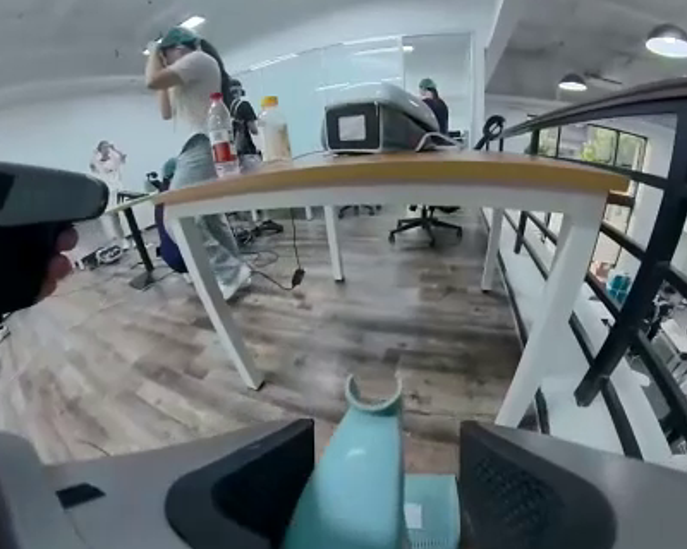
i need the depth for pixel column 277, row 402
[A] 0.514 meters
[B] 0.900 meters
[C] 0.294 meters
[B]
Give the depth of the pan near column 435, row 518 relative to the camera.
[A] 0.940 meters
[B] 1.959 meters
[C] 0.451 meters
[C]
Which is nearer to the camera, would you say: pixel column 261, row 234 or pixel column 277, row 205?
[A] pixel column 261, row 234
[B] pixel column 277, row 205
[B]
